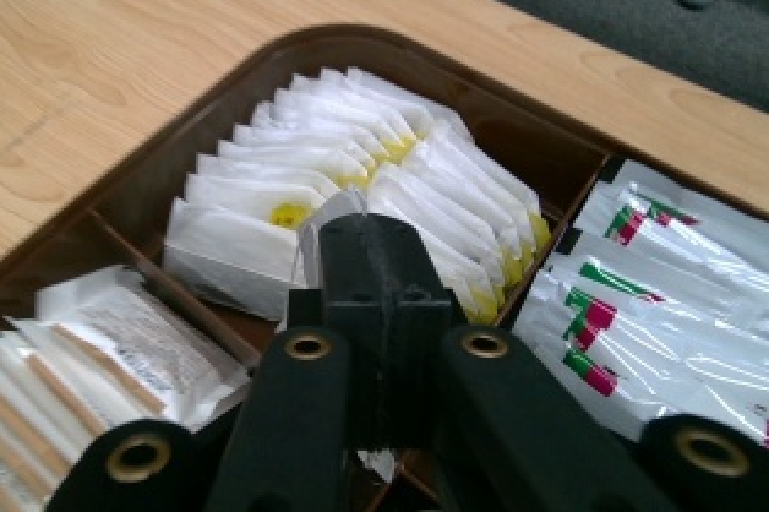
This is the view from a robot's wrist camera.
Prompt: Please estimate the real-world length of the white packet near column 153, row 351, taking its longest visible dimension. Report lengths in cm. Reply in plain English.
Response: I'd say 6.1 centimeters.

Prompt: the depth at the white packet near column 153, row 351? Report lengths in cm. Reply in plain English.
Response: I'd say 16.4 centimeters.

